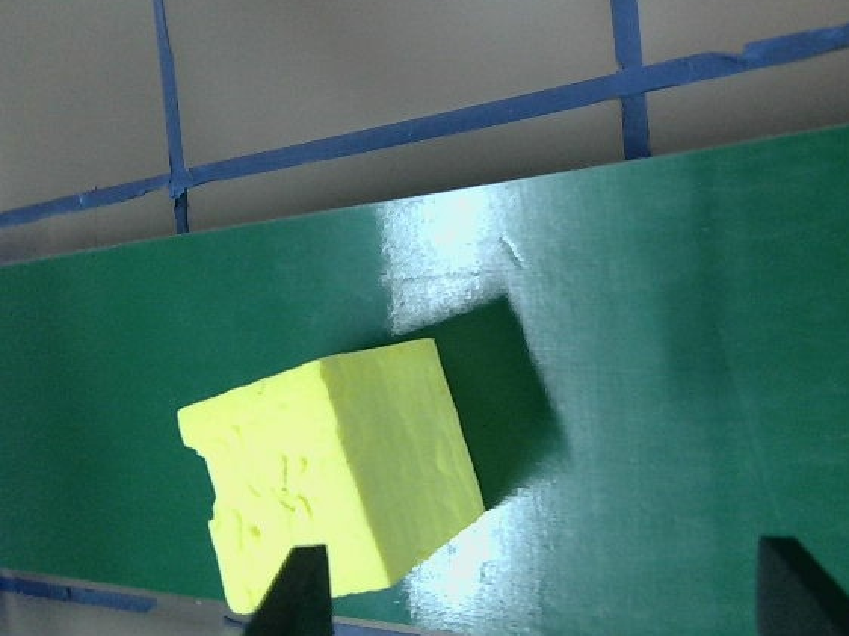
Query: In the real world, how wide is the block?
A. 0.037 m B. 0.078 m
Result: B
Query: Please report the distance between the lens and the block.
A. 0.185 m B. 0.131 m
Result: A
